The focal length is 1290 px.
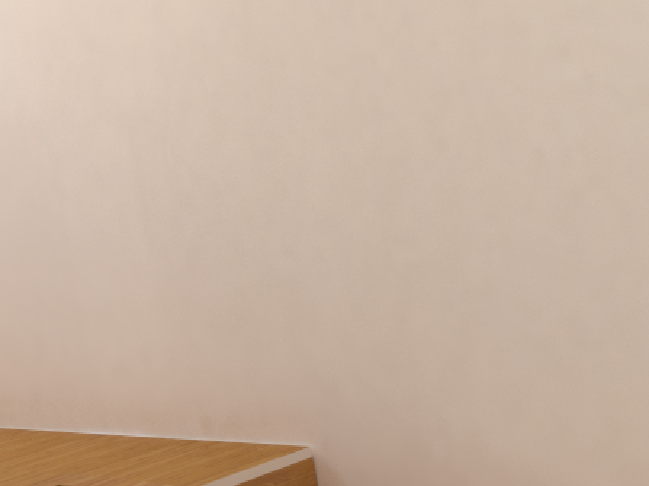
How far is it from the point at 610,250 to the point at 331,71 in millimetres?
1542

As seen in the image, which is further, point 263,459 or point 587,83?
point 263,459

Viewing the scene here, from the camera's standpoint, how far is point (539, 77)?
15.2 ft

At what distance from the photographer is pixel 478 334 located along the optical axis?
5080mm

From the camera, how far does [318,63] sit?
18.1ft

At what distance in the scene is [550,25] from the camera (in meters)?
4.57

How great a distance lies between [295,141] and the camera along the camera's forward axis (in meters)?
5.71

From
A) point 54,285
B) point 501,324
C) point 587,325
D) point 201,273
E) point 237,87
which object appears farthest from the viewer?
point 54,285

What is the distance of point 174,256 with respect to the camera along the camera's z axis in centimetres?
654

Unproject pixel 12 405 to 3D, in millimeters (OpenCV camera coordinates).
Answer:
(-1941, 1009, 8101)

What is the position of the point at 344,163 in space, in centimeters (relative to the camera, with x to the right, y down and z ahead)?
(9, -34, 549)

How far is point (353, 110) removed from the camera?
5.40 metres

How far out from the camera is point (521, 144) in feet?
15.6

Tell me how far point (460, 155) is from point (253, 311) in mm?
1577

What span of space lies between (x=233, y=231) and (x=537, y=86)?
1989 millimetres

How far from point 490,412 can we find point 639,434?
27.5 inches

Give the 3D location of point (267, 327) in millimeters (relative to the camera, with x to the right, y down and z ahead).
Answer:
(-265, 393, 6068)

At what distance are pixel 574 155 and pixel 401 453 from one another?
1628 millimetres

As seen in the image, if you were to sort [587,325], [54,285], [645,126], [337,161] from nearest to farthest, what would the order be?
[645,126], [587,325], [337,161], [54,285]

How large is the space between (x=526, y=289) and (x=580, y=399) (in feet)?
1.49

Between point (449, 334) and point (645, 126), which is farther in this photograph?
point (449, 334)

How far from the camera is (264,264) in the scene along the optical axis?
6.01 m

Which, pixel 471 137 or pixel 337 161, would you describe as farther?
pixel 337 161
